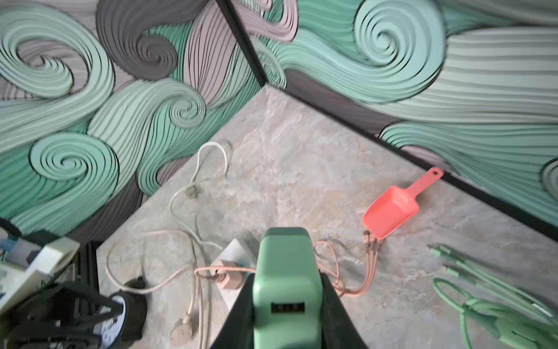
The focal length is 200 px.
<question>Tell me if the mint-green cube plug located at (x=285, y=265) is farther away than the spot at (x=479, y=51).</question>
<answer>No.</answer>
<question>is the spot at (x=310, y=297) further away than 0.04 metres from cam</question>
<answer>Yes.</answer>
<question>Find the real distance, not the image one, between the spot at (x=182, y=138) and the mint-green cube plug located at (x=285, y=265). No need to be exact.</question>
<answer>0.66 metres.</answer>
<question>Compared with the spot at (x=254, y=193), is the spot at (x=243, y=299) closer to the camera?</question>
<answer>Yes.</answer>
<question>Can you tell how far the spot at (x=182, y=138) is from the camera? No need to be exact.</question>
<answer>0.63 metres.</answer>
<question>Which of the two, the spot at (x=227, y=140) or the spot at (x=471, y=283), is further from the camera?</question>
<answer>The spot at (x=227, y=140).</answer>
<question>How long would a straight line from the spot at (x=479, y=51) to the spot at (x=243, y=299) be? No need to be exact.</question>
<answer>0.33 metres.</answer>
